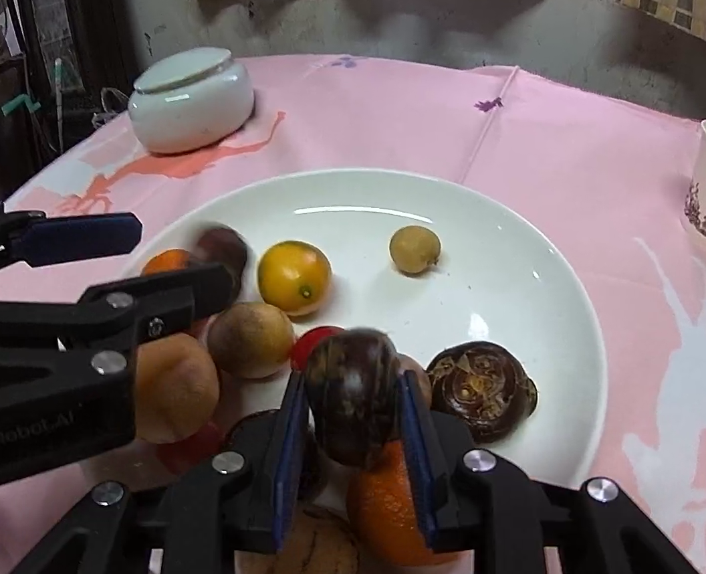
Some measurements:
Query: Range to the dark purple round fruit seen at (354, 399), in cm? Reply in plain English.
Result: The depth of the dark purple round fruit seen at (354, 399) is 9.9 cm.
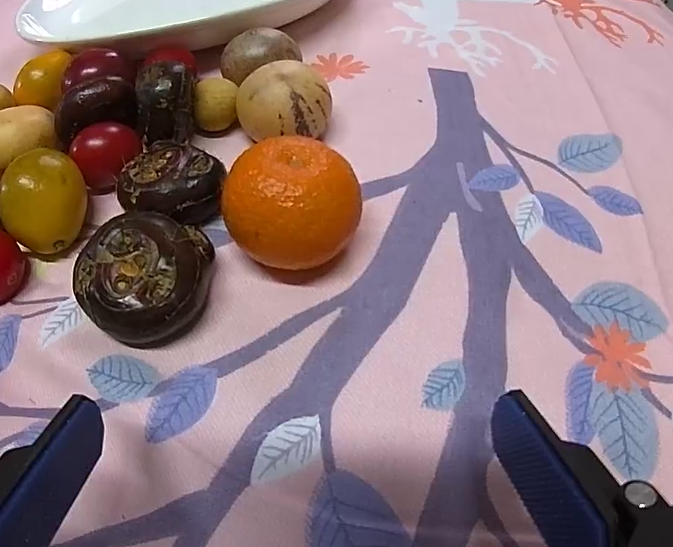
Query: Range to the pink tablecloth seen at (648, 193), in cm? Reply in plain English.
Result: The depth of the pink tablecloth seen at (648, 193) is 18.8 cm.
